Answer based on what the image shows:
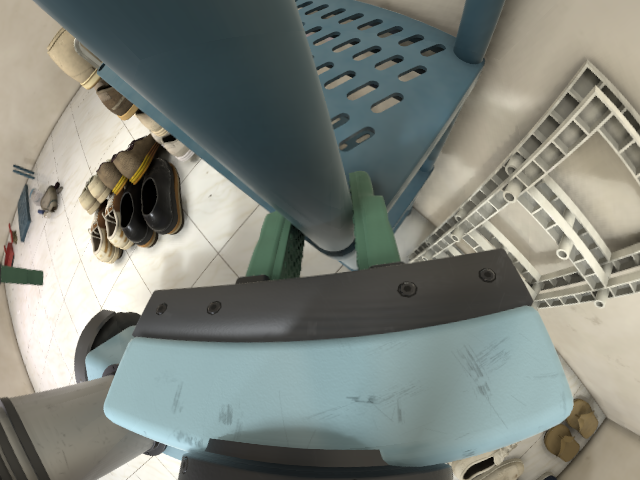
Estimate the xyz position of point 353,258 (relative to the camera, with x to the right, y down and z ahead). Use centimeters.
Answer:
(2.8, 1.6, 22.5)

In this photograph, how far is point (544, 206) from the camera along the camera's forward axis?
192 millimetres

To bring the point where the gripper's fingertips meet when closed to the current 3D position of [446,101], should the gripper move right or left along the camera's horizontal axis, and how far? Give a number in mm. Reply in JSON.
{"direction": "right", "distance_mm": 86}

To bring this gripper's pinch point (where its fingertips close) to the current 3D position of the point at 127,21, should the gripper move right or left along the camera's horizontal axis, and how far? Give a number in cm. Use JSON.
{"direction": "left", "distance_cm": 2.2}

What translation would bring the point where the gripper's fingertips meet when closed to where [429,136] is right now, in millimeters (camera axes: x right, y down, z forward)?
(68, -41, 7)

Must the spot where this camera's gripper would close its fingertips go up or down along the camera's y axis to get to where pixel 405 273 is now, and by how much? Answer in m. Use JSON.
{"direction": "down", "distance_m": 0.036}

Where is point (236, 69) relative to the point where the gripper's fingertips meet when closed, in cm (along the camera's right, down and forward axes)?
(-1.4, 0.8, -12.5)

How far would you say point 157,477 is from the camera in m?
0.679

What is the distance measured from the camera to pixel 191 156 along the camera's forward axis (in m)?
0.784

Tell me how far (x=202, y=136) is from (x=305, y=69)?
19 mm

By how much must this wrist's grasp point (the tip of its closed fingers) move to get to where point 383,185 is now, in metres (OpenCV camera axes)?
(0.034, -0.006, 0.008)

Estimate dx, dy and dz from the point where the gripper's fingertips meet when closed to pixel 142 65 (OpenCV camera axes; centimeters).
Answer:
(-2.4, 0.9, -13.0)

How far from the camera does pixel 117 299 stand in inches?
32.38

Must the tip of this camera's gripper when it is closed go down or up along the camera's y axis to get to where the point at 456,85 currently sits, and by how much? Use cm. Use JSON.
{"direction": "up", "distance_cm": 8.9}

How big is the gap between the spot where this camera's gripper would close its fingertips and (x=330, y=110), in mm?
68

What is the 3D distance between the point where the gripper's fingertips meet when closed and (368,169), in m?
0.033

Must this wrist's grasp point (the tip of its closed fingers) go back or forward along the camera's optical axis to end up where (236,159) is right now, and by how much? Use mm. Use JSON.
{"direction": "back", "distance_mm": 106}

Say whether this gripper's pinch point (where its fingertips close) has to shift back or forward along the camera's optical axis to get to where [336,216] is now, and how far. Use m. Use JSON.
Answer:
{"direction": "back", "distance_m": 0.057}

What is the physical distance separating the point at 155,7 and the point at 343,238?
0.385 feet

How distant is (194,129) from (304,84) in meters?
0.018
